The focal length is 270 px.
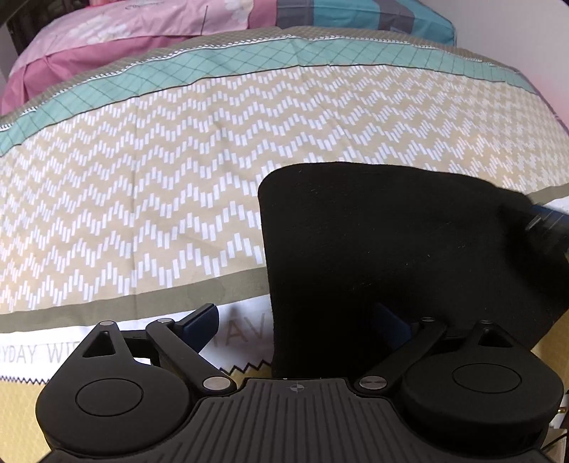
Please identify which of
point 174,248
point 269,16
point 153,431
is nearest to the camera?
point 153,431

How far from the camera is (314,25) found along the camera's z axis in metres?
0.664

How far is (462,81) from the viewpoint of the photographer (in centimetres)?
36.8

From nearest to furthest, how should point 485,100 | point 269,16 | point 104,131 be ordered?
1. point 104,131
2. point 485,100
3. point 269,16

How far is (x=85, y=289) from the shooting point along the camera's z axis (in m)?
0.174

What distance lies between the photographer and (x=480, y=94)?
361 mm

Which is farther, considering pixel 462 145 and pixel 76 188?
pixel 462 145

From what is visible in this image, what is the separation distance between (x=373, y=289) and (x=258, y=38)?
0.426 m

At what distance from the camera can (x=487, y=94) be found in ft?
1.200

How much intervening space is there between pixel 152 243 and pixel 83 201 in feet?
0.367

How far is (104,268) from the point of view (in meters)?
0.186

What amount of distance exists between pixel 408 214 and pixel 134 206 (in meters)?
0.231

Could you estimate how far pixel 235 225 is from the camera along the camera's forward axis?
214 mm

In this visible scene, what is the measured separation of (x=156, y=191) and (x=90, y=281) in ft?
0.345

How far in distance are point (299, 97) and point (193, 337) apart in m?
0.287

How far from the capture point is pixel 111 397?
0.148 feet

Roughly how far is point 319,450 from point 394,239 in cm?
12.8

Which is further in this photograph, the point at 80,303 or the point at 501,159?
the point at 501,159

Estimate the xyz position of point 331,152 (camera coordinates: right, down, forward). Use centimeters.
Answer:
(3.7, -9.1, 25.6)

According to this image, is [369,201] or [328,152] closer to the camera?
[369,201]

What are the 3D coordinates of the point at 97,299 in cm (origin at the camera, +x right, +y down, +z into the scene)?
(-16.4, 4.8, 17.2)

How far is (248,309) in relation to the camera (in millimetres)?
182

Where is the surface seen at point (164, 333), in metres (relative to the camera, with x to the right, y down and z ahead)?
(-0.049, 0.034, 0.087)
